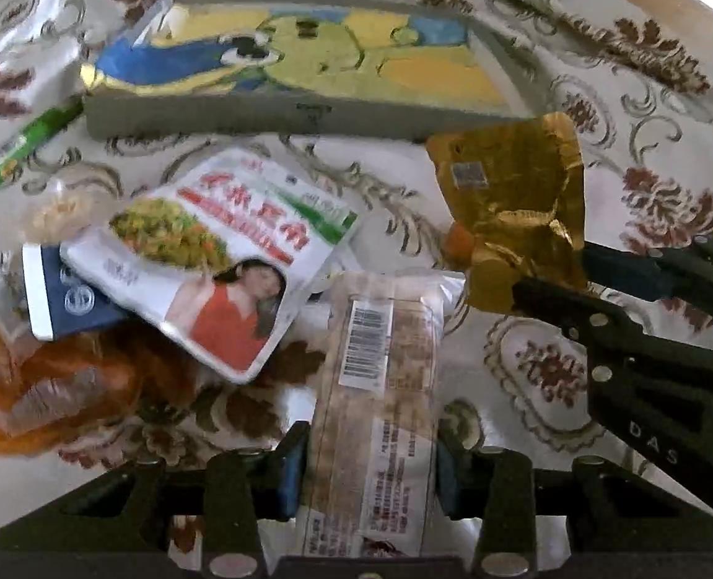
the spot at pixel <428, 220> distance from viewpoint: 28.3 cm.
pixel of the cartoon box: <302, 61>
